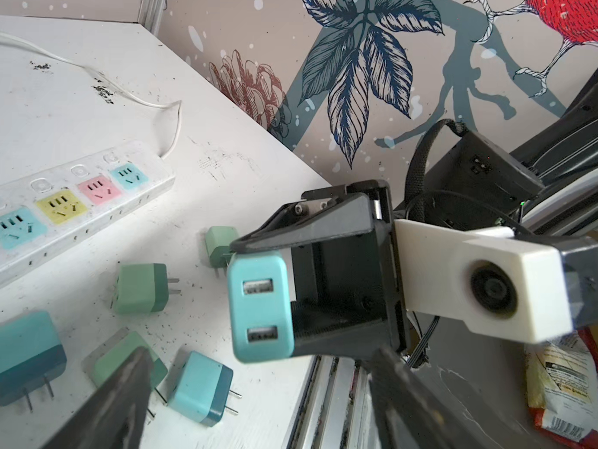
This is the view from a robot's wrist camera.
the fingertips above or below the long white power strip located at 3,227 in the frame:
below
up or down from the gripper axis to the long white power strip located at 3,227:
down
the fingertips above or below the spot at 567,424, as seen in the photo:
above
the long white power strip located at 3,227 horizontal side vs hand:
left
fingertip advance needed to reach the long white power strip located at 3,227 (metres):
0.157
